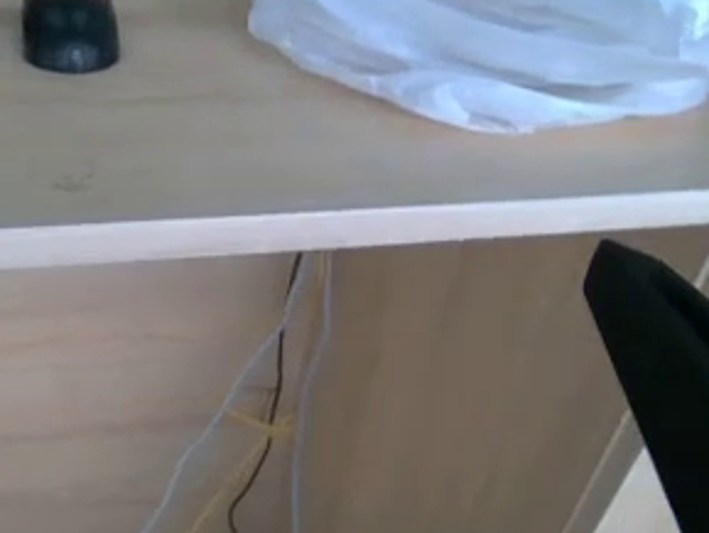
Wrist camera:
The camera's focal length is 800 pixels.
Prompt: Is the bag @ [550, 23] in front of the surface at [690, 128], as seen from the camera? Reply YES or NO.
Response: YES

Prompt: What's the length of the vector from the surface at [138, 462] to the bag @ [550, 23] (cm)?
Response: approximately 82.1 cm

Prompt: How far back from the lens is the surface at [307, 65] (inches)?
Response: approximately 16.5 in

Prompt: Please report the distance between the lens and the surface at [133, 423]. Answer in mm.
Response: approximately 970 mm

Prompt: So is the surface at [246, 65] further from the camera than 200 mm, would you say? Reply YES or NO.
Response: YES

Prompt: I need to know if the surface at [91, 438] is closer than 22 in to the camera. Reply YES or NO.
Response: NO

